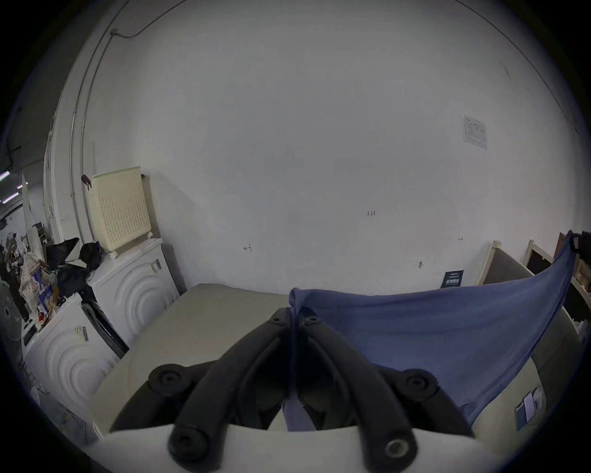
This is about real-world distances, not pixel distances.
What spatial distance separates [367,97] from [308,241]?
29.99 inches

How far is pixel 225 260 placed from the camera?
3.288ft

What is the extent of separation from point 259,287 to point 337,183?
741 mm

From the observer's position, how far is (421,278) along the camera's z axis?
0.838m

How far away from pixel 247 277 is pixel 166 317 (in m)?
0.550

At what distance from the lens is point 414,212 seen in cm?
72.9

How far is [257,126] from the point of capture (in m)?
0.707

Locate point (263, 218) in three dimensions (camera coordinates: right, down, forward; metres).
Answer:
(-0.163, -0.093, 0.869)

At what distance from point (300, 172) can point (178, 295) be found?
1157mm

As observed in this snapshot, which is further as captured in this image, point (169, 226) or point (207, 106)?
point (169, 226)

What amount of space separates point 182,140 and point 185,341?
107.1cm

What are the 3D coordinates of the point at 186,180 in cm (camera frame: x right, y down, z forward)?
(-64.0, -33.3, 86.5)

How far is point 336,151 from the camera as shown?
70.0 cm

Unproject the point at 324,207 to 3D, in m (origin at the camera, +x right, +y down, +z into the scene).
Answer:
(0.132, -0.141, 0.799)

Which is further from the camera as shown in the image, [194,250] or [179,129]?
[194,250]

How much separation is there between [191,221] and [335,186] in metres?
0.861

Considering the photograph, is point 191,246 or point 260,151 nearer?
point 260,151

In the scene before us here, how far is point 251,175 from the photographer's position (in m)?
0.801

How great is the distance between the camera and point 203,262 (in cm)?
105.0

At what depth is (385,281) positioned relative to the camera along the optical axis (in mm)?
878

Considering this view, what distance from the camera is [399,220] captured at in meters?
0.758
